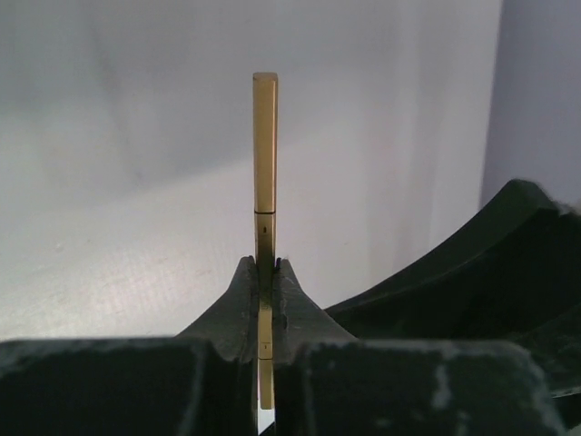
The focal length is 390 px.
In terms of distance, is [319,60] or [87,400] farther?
[319,60]

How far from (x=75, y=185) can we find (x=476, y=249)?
0.187 meters

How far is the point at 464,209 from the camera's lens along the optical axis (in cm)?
62.9

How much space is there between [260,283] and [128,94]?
0.467 feet

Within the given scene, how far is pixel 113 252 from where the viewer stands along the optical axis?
214 mm

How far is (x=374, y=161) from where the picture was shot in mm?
400

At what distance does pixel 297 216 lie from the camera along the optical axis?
327 millimetres

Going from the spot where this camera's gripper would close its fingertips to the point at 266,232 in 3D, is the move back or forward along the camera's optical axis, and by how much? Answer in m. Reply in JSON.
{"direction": "back", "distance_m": 0.029}

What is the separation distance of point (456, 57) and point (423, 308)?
0.424m

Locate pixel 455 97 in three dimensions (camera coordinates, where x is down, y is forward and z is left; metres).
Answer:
(-0.155, 0.511, -0.211)

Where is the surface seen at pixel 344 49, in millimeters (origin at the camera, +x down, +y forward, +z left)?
(-140, 327, -45)

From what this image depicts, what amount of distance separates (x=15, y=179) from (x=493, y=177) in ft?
2.329

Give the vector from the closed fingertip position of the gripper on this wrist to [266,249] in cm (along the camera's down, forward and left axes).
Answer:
(-0.8, -2.5, -0.1)

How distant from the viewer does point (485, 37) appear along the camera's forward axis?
0.547m

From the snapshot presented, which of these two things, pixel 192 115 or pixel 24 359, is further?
pixel 192 115

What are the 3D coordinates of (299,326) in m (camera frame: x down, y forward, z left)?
(0.023, 0.082, -0.002)

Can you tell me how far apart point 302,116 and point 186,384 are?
0.956 feet

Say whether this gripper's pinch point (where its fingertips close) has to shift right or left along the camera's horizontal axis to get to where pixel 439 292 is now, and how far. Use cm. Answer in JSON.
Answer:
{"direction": "right", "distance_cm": 7.0}

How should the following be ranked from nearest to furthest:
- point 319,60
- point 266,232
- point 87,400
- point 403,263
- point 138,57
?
1. point 87,400
2. point 266,232
3. point 138,57
4. point 319,60
5. point 403,263

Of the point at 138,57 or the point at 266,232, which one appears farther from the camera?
the point at 138,57

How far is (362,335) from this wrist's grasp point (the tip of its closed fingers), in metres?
0.058

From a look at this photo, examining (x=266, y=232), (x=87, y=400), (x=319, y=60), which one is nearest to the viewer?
(x=87, y=400)

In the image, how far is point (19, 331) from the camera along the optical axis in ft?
0.611

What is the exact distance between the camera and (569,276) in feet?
0.430

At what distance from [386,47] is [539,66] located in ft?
1.206

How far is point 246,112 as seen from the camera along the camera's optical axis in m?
0.264

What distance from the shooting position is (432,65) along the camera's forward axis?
0.448m
